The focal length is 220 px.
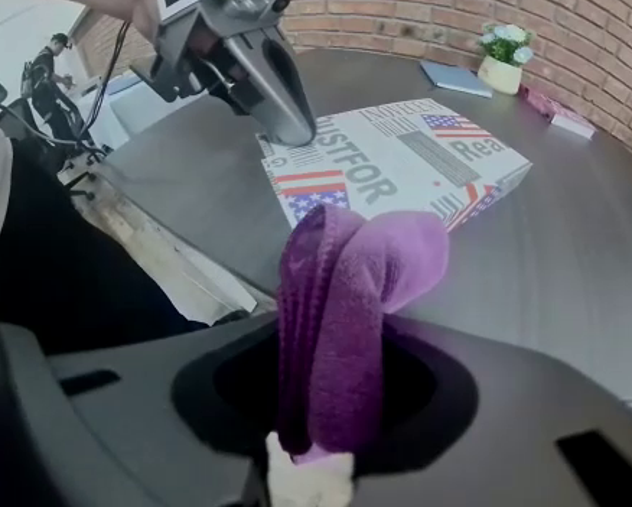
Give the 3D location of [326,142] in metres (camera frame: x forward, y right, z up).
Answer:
(0.186, 0.010, 0.104)

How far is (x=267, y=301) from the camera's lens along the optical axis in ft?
0.529

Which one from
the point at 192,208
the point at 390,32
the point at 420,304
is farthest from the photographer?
the point at 390,32

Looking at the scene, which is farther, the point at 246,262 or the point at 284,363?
the point at 246,262

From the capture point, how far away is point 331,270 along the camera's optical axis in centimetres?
9.4

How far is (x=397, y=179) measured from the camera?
156mm

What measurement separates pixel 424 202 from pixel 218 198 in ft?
0.612

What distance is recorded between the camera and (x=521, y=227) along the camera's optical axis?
0.162 meters

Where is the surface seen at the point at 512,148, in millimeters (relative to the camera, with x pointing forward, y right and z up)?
(227, 294, 141)

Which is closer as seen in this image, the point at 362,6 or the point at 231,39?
the point at 231,39

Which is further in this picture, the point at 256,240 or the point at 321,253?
the point at 256,240

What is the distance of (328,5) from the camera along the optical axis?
43.7 centimetres

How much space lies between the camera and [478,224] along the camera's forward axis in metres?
0.168

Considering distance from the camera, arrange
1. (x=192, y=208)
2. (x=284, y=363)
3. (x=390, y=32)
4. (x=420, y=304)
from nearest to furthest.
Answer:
(x=284, y=363) → (x=420, y=304) → (x=192, y=208) → (x=390, y=32)

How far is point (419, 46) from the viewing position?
447 mm

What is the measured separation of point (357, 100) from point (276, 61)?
0.215 m

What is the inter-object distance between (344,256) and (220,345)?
60 millimetres

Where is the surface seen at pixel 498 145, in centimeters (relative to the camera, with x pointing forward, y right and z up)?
(17.8, 20.5, 11.1)

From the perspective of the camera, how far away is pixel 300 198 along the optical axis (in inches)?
5.87

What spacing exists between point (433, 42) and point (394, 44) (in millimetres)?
128

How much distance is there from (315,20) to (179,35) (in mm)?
793

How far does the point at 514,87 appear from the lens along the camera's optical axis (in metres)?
0.329

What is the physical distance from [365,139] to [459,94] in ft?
1.185
